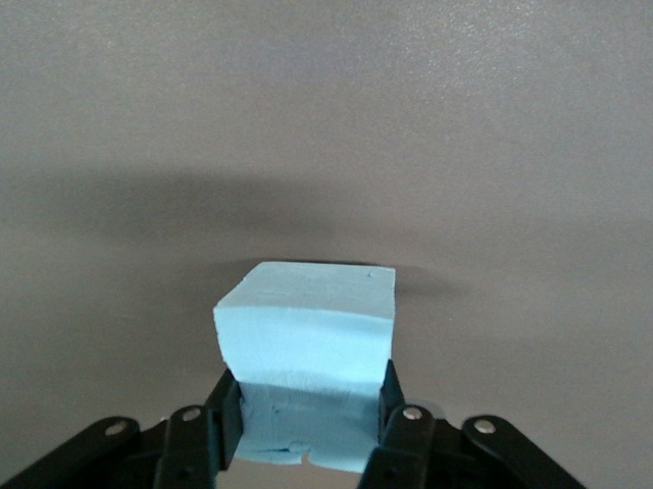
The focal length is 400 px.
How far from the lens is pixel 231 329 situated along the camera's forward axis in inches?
5.09

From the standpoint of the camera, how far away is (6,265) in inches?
7.87

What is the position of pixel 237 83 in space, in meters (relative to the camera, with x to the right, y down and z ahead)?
(-0.041, -0.072, 0.174)

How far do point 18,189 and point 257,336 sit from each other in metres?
0.15

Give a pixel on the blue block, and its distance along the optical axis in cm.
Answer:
[306,337], 12.8 cm

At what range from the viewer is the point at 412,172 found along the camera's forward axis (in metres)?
0.19

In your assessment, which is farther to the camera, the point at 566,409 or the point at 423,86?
the point at 566,409

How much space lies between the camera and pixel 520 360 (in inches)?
8.55

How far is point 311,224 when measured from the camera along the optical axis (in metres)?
0.19

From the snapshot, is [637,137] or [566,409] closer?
[637,137]

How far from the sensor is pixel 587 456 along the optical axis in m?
0.24

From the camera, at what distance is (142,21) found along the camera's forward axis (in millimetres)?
166

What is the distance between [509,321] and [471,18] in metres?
0.15

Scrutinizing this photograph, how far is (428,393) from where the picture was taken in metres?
0.22

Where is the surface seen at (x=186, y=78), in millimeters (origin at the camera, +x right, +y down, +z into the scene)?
(-63, -74, 173)

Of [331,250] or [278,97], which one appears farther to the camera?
[331,250]

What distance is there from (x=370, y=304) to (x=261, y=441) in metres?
0.06

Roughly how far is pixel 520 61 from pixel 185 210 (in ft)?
0.55
